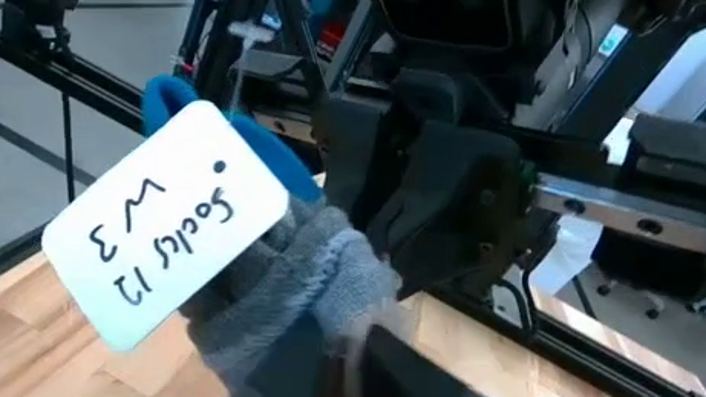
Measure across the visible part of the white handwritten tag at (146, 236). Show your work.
Physical size: about 4.6 cm
Opposite edges: (76, 298), (249, 147)
Apparent size = sqrt((249 - 76)^2 + (298 - 147)^2) = 230 px
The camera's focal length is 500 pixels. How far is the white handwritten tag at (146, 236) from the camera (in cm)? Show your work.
Depth = focal length * physical size / apparent size = 500 * 4.6 / 230 = 10.0 cm
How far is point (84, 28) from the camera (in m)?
2.856
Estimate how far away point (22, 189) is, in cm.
163.5
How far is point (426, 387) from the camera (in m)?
0.074
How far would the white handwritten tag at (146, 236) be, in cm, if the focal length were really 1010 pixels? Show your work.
Depth = focal length * physical size / apparent size = 1010 * 4.6 / 230 = 20.2 cm
